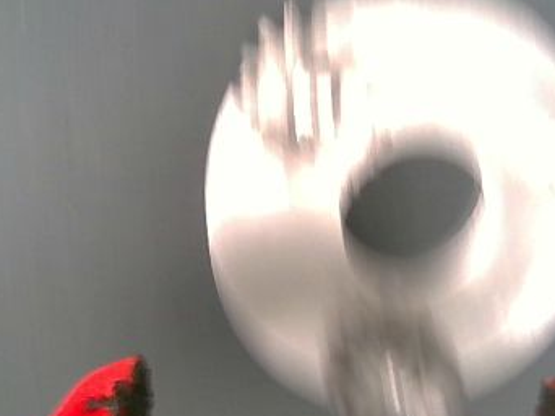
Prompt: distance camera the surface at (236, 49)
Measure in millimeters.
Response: 191 mm, roughly.

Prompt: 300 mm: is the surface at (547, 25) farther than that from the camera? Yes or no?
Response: No.

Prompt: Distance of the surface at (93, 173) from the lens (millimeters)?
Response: Depth: 193 mm.

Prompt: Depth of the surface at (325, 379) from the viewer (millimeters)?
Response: The surface at (325, 379) sits about 216 mm away.

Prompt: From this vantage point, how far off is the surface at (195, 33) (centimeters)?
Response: Depth: 18.9 cm.

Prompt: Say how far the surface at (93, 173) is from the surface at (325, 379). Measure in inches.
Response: roughly 4.1 in

